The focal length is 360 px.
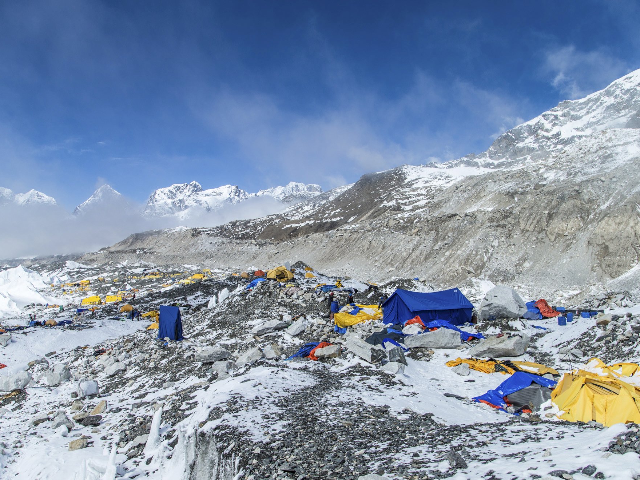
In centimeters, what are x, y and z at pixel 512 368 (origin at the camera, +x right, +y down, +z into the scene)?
(594, 395, 1127)

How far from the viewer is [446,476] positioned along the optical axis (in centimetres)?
466

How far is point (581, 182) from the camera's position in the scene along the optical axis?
38.6 m

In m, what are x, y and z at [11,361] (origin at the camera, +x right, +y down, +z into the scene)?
(-16.14, 6.39, 18.98)

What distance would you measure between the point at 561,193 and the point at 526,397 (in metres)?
37.0

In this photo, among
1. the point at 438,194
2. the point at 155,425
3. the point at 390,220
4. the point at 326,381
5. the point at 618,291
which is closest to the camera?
the point at 155,425

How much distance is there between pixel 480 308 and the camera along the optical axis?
1892 centimetres

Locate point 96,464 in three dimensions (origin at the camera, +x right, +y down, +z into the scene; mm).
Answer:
(-4725, 4760, 7685)

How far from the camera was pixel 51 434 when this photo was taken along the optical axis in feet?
31.9

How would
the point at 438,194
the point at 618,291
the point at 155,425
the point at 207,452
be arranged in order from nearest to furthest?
the point at 207,452
the point at 155,425
the point at 618,291
the point at 438,194

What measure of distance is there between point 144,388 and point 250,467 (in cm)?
939

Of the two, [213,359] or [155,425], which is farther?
[213,359]

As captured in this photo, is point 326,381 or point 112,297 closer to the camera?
point 326,381

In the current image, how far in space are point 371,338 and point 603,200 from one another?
3358 cm

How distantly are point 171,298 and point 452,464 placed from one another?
34.7 metres

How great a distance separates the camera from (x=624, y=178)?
117 ft

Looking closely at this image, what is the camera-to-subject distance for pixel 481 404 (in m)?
9.35

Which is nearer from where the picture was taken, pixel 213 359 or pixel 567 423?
pixel 567 423

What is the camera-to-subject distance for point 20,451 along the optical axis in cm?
913

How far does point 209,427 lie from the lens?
22.2 ft

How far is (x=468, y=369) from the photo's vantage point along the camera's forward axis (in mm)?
11805

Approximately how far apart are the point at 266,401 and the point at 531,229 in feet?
122

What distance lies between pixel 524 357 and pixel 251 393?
33.2ft
